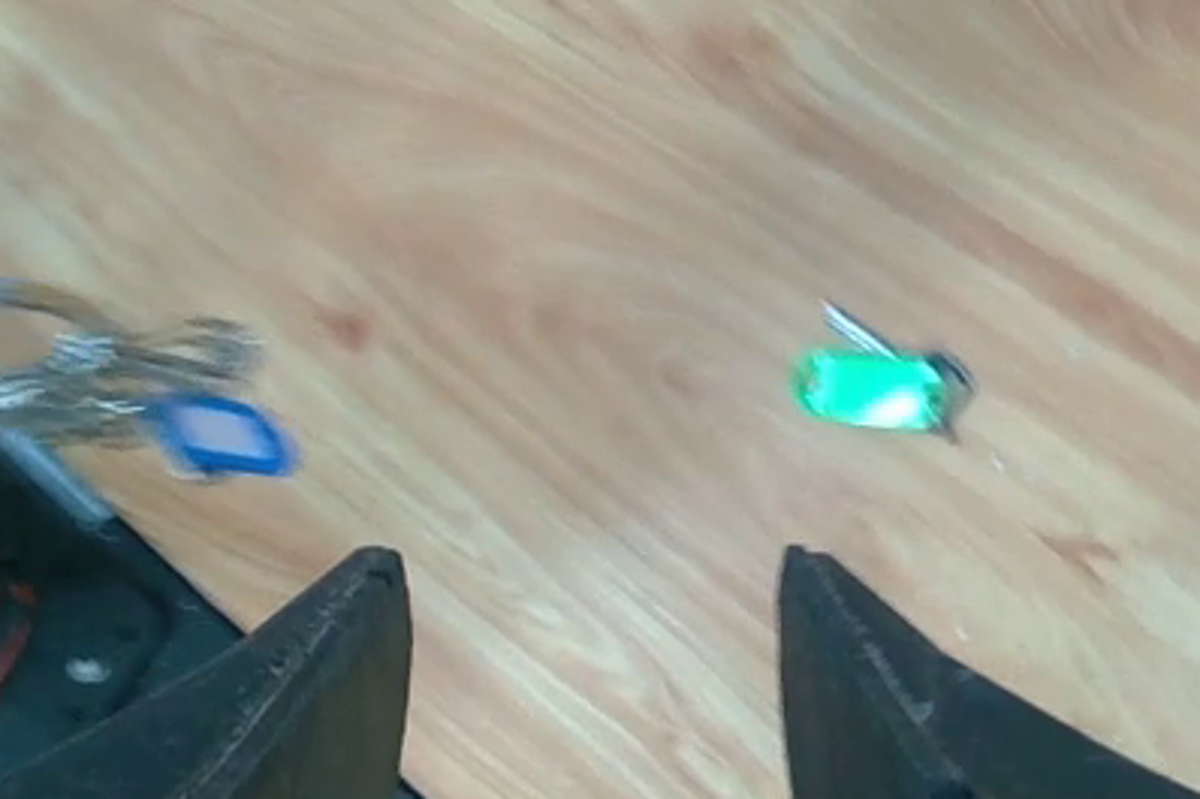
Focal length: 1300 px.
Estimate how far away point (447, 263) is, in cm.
46.7
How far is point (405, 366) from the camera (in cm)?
47.0
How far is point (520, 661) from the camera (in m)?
0.449
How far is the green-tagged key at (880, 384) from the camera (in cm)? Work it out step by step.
Actual size: about 5.1 cm
Edges: (806, 354), (956, 416)
Size in pixels = sqrt((956 - 806)^2 + (416 - 354)^2) = 162 px
Depth = focal length * actual size / size in pixels = 1300 * 5.1 / 162 = 40.9 cm
